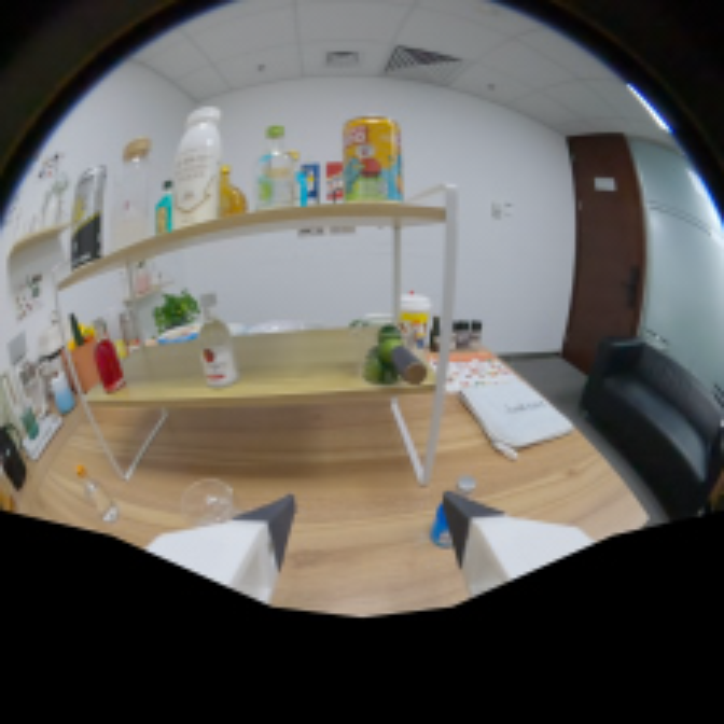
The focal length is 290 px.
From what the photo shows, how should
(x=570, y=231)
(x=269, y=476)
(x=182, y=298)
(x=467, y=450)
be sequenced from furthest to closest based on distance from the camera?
(x=570, y=231) > (x=182, y=298) > (x=467, y=450) > (x=269, y=476)

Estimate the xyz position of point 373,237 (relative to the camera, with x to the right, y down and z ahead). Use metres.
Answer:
(0.080, -0.918, 1.908)

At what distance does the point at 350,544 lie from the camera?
0.271 metres

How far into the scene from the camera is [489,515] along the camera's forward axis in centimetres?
8.9

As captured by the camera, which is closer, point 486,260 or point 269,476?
point 269,476

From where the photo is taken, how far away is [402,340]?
10.43 inches

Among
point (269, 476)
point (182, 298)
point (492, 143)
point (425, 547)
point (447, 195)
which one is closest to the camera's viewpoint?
point (447, 195)

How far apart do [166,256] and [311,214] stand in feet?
6.394

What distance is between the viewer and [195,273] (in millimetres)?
1828

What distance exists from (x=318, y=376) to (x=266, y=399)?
6.2cm

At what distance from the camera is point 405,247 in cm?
196.1

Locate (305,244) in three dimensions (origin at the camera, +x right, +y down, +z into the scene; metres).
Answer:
(-0.407, -0.861, 1.871)

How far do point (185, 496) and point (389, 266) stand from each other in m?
2.021

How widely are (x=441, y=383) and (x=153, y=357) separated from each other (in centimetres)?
42.9

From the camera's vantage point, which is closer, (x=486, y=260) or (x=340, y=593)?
(x=340, y=593)

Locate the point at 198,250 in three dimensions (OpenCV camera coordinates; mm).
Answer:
(-1242, -864, 1759)

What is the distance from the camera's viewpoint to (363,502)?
0.329 meters

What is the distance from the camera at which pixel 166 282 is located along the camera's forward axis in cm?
142.0

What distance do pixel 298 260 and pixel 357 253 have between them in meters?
0.425

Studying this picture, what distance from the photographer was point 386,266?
201.2cm

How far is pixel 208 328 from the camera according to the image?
252 millimetres

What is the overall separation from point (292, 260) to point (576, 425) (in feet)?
7.713

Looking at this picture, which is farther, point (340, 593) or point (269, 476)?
point (269, 476)
